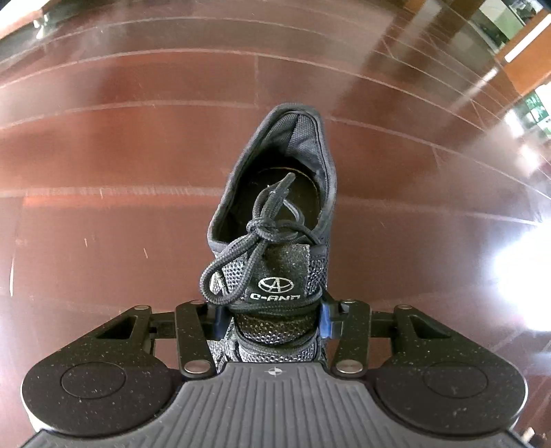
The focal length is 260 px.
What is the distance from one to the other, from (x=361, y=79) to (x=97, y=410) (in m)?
0.407

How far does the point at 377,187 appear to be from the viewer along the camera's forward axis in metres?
0.256

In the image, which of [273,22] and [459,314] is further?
[273,22]

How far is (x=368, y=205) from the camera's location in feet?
0.810

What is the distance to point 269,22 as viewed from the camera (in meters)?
0.306

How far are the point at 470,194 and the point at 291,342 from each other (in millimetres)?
356

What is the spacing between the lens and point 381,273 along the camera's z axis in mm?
231

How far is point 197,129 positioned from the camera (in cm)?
22.6

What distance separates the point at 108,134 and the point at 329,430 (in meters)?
0.280

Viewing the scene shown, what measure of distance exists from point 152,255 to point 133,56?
266 mm

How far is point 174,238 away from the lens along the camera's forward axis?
0.644 feet

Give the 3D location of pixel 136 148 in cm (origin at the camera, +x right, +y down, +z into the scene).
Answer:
(-13.2, -7.9, 20.8)

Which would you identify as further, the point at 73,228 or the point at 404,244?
the point at 404,244

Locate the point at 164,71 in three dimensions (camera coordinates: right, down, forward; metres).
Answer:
(-0.131, -0.189, 0.239)

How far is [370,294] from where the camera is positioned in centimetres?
22.3

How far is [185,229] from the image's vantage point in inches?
7.90

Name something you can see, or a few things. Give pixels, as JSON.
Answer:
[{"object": "black knit sneaker", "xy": [276, 221]}]

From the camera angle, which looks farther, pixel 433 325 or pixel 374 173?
pixel 374 173
